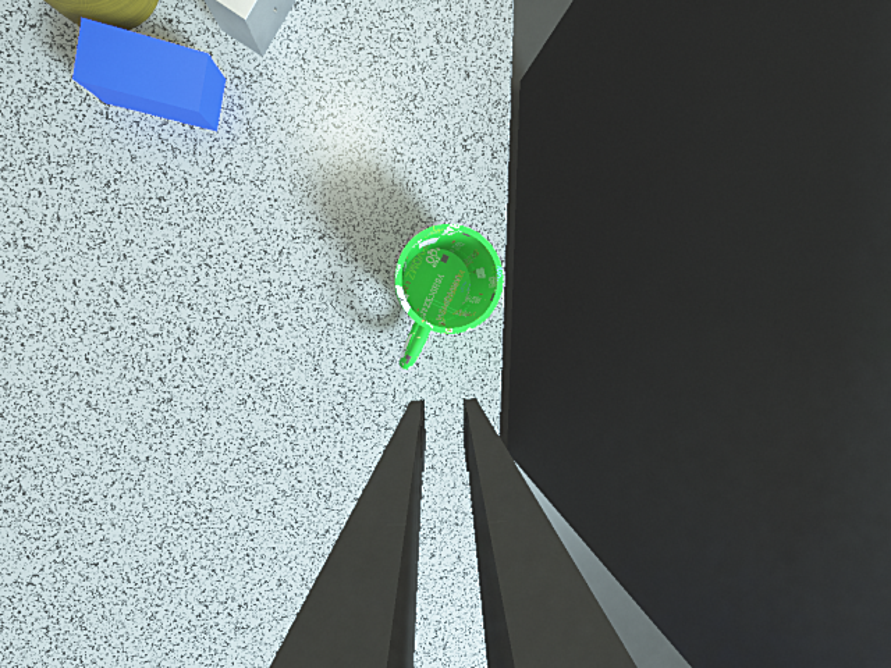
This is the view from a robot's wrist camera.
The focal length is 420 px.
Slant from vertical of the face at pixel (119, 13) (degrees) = 5°
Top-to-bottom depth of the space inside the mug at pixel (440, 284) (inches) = 3 inches
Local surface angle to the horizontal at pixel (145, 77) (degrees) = 0°
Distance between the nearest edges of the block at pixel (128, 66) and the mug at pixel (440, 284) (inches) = 7 inches
